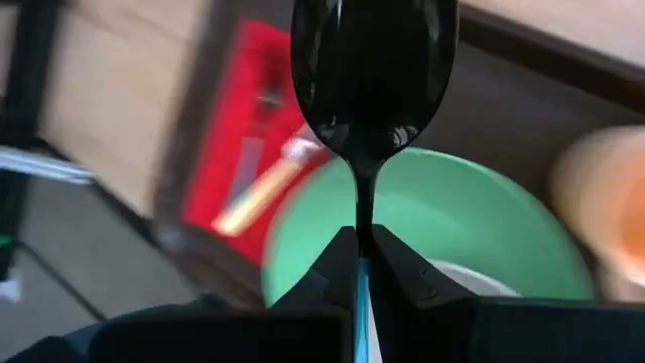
Tell me whether the spoon located at x=372, y=70 is closer to the camera than point x=441, y=179. (Y/N)
Y

Tell me whether point x=360, y=193 is closer to the camera than point x=162, y=102. (Y/N)
Y

Tell me whether point x=445, y=122 is closer to the camera than point x=557, y=242. (Y/N)
N

Tell me whether point x=613, y=217 is closer to the camera than point x=229, y=83. (Y/N)
Y

